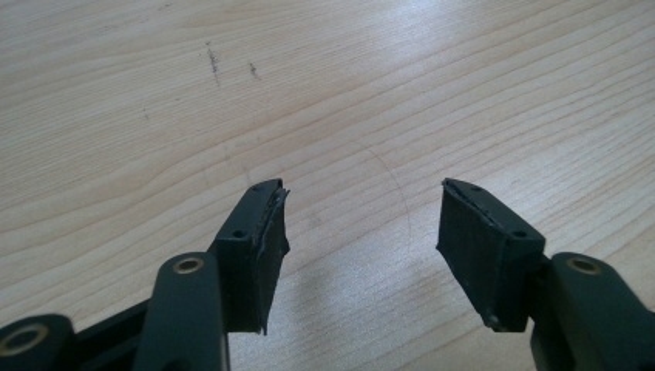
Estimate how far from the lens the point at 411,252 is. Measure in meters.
Close to 0.132 m.
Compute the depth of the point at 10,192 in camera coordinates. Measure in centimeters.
Depth: 16.7 cm.
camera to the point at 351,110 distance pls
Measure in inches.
It's 6.7 in away.
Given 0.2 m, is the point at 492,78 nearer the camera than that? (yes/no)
Yes.
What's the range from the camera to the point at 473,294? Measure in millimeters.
About 84 mm.
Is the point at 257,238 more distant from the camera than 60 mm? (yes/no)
Yes.
